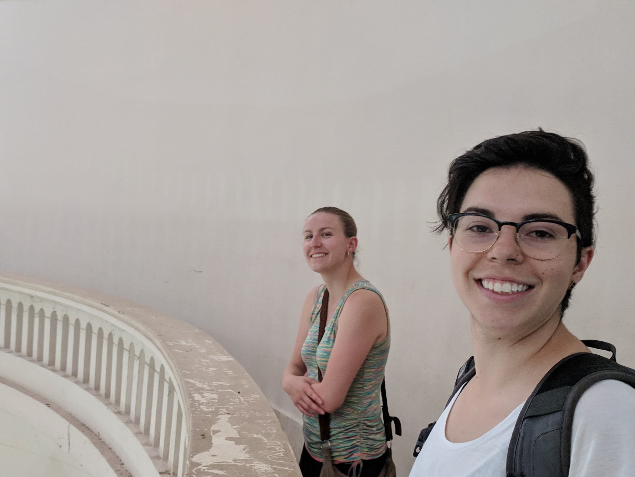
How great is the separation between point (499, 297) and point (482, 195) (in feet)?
0.64

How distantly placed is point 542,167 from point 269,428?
1.45m

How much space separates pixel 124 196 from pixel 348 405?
633 centimetres

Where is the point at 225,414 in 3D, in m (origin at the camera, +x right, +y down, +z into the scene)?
(-0.36, 0.68, 2.19)

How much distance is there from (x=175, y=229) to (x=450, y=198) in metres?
6.24

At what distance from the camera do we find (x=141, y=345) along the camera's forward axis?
377 cm

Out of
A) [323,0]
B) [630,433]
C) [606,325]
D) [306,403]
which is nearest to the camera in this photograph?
[630,433]

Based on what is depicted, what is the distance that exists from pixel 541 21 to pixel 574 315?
169 cm

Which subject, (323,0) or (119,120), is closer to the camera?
(323,0)

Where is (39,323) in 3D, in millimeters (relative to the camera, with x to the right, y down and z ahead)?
(-2629, 801, 5357)

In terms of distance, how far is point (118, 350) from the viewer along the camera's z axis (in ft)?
13.9

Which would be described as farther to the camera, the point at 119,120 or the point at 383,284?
the point at 119,120

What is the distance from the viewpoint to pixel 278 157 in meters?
5.82

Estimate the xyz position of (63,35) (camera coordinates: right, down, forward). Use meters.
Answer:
(-3.86, -3.07, 8.88)

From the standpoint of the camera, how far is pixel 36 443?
5422 mm

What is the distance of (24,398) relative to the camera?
17.0 feet

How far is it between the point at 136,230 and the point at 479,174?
7107 mm

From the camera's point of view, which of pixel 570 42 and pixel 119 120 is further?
pixel 119 120

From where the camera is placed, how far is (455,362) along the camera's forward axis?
3.85 metres

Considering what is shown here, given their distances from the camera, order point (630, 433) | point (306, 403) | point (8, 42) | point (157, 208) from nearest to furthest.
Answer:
point (630, 433)
point (306, 403)
point (157, 208)
point (8, 42)

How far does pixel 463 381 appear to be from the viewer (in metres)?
1.32

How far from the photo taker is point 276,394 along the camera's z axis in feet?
19.0

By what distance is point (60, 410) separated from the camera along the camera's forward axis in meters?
4.84
